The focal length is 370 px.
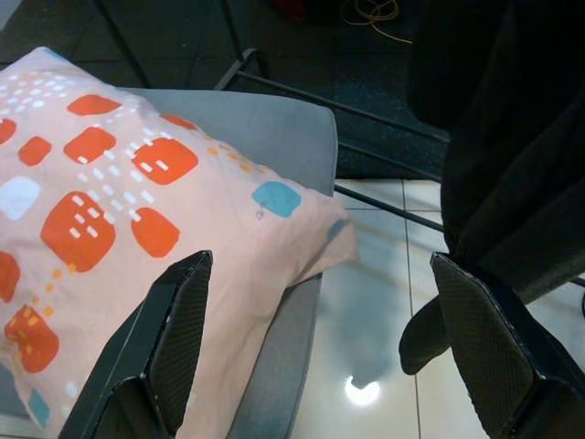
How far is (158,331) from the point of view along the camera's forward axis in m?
0.07

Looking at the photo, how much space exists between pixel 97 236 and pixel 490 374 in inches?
15.74

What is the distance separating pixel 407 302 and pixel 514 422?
887 mm

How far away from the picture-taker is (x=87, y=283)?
0.37 m

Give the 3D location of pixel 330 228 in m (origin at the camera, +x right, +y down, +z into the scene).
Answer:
(0.046, 0.018, 0.484)

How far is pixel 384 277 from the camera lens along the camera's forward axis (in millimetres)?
943

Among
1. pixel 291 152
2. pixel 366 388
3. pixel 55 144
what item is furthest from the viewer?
pixel 366 388

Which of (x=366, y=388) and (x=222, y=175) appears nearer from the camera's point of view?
(x=222, y=175)

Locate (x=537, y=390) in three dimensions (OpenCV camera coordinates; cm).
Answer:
(4.3, 3.1, 6.6)

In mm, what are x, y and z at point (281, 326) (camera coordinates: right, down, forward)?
(-18, 154, 510)

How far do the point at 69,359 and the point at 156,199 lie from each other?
17.7cm

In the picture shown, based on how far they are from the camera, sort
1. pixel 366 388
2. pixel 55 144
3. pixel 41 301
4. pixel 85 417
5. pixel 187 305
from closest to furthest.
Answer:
pixel 85 417, pixel 187 305, pixel 41 301, pixel 55 144, pixel 366 388

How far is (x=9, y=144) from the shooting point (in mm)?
480

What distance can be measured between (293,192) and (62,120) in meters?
0.33

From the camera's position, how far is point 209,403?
0.38 metres

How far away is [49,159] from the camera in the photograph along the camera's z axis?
1.480 feet

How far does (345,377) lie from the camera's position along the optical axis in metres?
0.83

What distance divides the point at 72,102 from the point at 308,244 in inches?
15.44

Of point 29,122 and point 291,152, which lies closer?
point 29,122

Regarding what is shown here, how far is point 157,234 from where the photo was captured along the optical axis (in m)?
0.39

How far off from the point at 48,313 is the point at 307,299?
1.039 ft

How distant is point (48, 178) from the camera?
435 millimetres

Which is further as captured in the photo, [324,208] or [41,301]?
[324,208]
